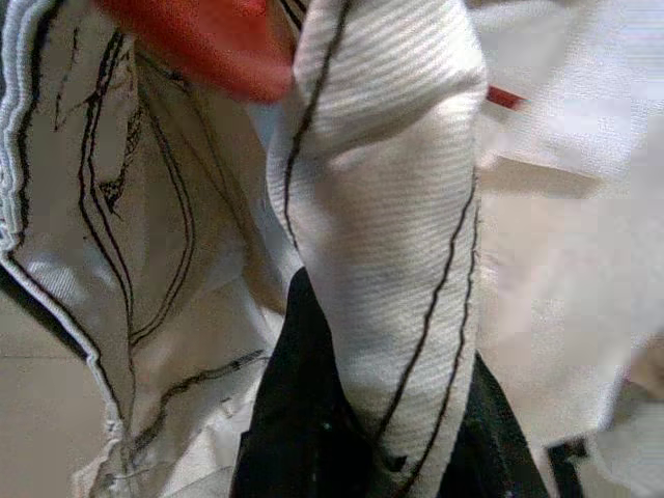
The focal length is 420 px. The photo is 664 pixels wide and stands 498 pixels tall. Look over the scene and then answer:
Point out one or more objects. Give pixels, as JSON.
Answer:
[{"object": "red hanger", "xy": [198, 43]}]

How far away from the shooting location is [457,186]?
57 millimetres

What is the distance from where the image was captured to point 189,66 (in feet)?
0.172

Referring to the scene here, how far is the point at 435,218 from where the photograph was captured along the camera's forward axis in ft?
0.184

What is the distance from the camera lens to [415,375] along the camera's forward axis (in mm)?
56

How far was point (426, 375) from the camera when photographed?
0.184ft

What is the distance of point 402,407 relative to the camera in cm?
5.6

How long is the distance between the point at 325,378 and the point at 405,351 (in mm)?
12

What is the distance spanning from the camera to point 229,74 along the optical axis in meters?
0.058

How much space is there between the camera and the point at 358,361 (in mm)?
57

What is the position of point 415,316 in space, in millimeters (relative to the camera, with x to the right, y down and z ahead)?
(11, 10, 56)

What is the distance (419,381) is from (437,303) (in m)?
0.011

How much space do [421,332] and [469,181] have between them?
0.072 feet

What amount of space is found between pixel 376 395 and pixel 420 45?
0.048m

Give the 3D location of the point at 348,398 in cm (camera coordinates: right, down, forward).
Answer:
(0.3, 2.2, 5.8)
